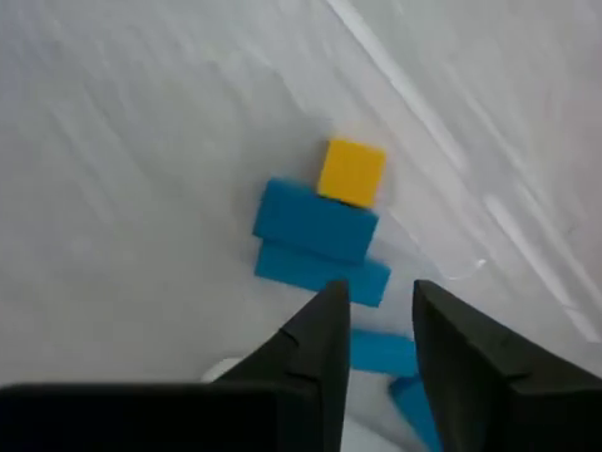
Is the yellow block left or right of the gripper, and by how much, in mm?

Left by 6 mm

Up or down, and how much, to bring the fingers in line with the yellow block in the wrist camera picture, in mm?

Up by 10 mm

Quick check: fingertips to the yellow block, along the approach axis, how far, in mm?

~111 mm

